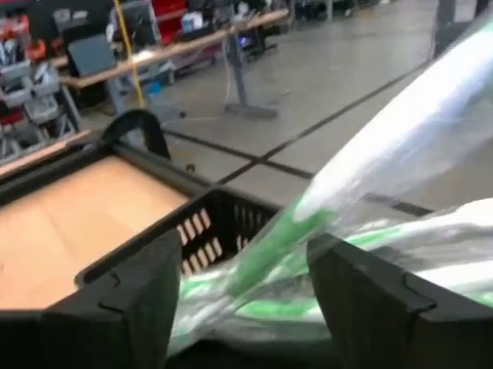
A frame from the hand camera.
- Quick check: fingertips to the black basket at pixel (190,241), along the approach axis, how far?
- It's 9.7 centimeters.
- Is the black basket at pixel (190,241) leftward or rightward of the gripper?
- I'm going with left.
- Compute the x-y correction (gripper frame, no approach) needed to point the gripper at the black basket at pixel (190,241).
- You'd move 2.5 centimeters left and 5.5 centimeters down.
